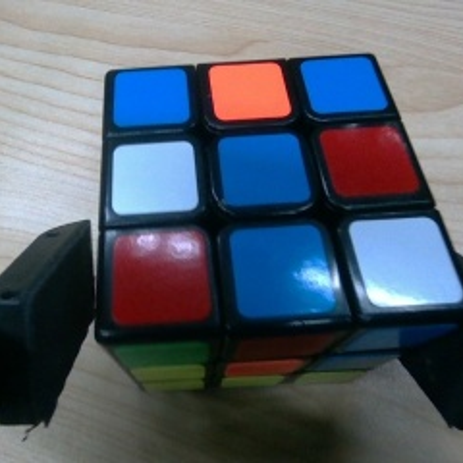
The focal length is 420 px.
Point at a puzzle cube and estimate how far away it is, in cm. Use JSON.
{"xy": [278, 271], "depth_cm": 6.2}
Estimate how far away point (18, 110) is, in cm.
15.7
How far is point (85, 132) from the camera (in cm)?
15.1
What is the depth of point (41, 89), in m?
0.16
